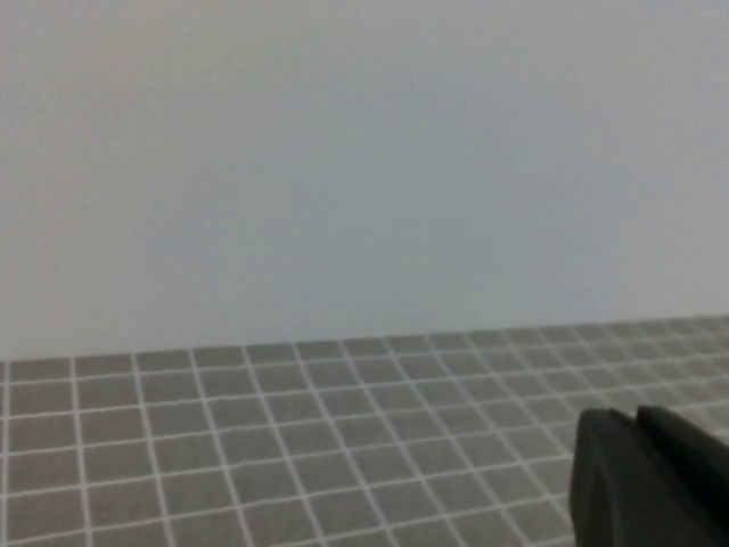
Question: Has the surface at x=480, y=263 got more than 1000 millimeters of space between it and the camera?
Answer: no

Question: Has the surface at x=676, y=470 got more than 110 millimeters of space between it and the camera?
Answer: no

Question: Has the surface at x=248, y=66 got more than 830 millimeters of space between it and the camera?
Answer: no

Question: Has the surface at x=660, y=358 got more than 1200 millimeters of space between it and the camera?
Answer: no

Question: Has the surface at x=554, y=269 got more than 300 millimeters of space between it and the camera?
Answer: yes

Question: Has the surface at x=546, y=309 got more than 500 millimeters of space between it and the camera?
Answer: yes

